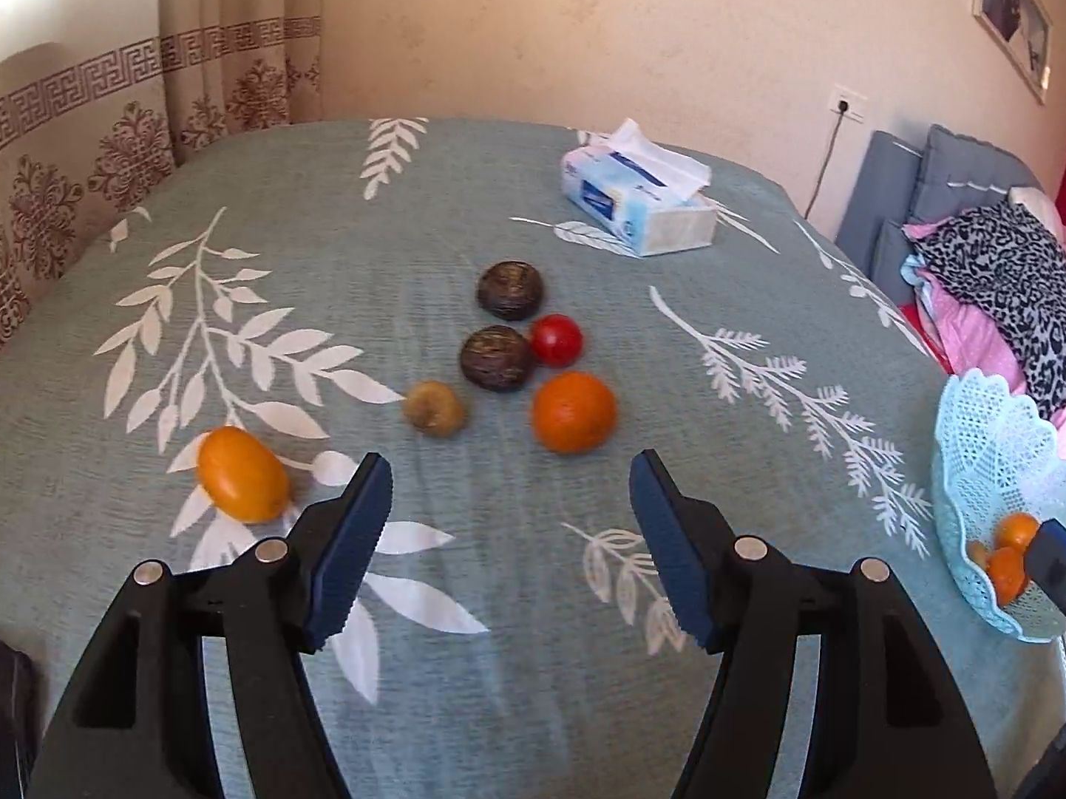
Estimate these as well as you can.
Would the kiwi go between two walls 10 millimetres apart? no
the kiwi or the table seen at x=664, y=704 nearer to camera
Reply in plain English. The table, it seems.
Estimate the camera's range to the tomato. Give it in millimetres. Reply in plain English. 245 millimetres.
